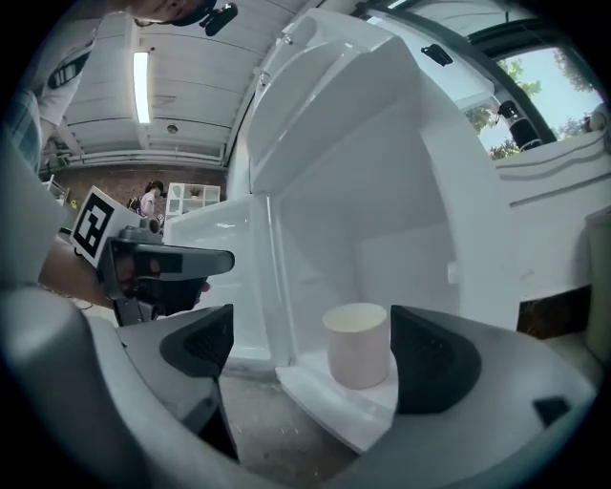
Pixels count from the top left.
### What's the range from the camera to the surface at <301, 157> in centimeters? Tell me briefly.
17.3 cm from the camera.

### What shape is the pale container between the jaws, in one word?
Cylindrical

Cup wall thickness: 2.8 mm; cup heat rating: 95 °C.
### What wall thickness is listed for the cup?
The cup's wall thickness is listed as 2.8 mm.

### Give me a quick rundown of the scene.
A gripper with dark-tipped jaws is in front of an open white cabinet-like unit with a pale cup inside. Another handheld device with a black-and-white marker is on the left, held by a person. Behind it is a room with a white ceiling, and there's a window at the upper right.

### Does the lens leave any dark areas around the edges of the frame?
Yes, the fisheye view is circular, so the corners are black.

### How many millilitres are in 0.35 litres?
There are 350 millilitres in 0.35 litres.

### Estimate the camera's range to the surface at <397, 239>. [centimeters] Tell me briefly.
About 24.4 cm from the camera.

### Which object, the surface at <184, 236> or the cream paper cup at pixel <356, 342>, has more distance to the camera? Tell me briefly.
I think the surface at <184, 236>.

